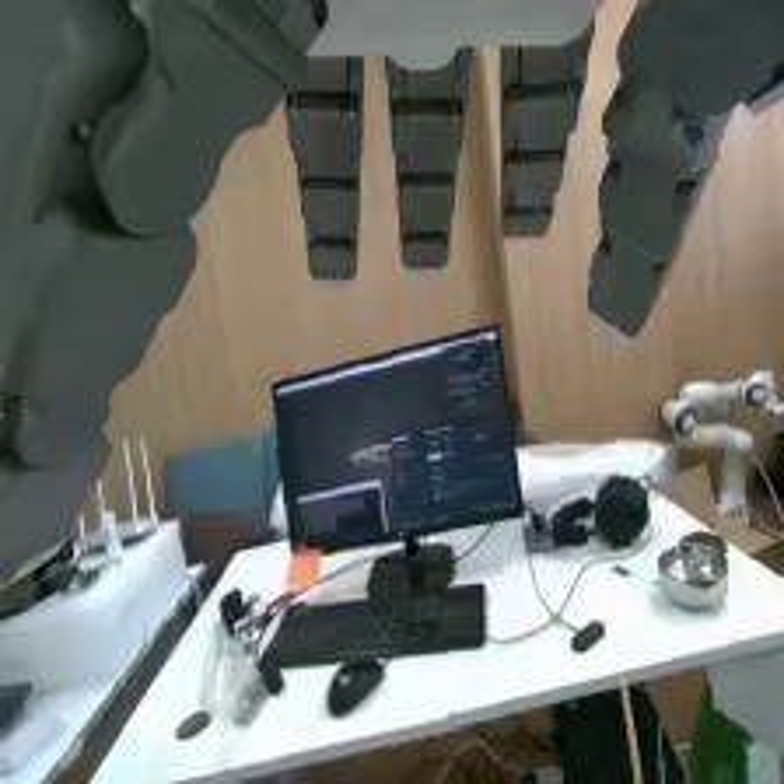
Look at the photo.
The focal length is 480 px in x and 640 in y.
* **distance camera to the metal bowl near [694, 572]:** 81.7 centimeters
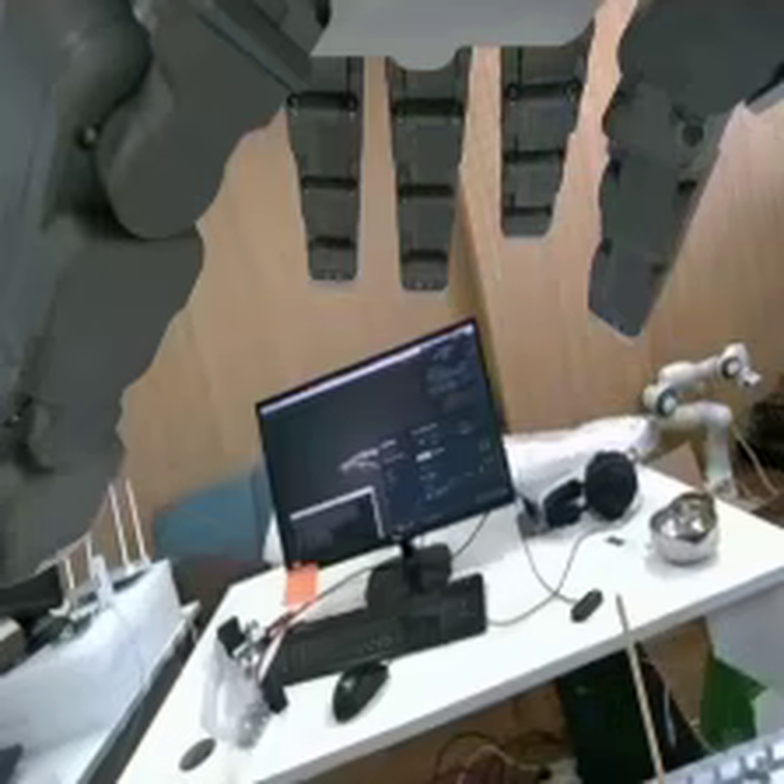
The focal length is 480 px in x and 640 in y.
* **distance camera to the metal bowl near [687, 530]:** 82.7 centimeters
